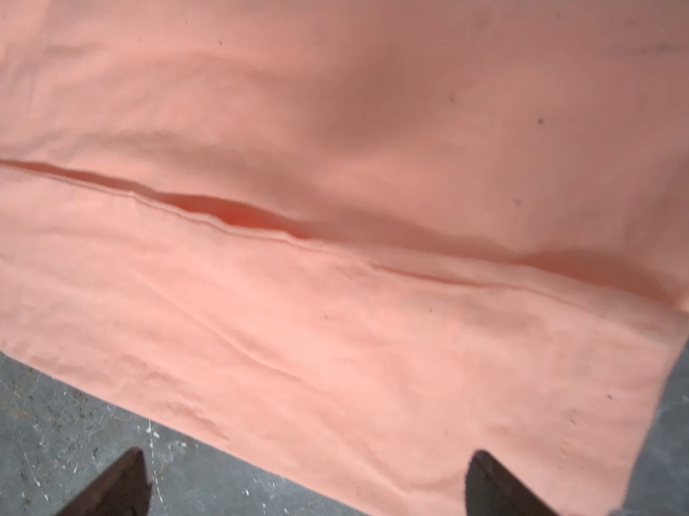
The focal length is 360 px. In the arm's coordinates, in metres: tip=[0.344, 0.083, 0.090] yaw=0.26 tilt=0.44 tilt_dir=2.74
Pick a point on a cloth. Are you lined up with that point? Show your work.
Cloth: at (364, 223)
Going straight down, the gripper lands at: (363, 343)
Error right in the picture ≈ -0.001 m
Error up in the picture ≈ 0.053 m
Picture right, in the arm's axes = (cos(yaw), sin(yaw)) = (cos(0.26), sin(0.26)) = (0.966, 0.257)
Picture up, in the arm's axes = (-sin(yaw), cos(yaw)) = (-0.257, 0.966)
Move = error right * picture right + error up * picture up = -0.001 * (0.966, 0.257) + 0.053 * (-0.257, 0.966) = (-0.015, 0.051) m
Target = tip + move = (0.344, 0.083) + (-0.015, 0.051) = (0.329, 0.134) m
Length of the move = sqrt((-0.015)^2 + 0.051^2) = 0.053 m
Lined up (within 0.02 m)? 0.053 >= 0.02, so no
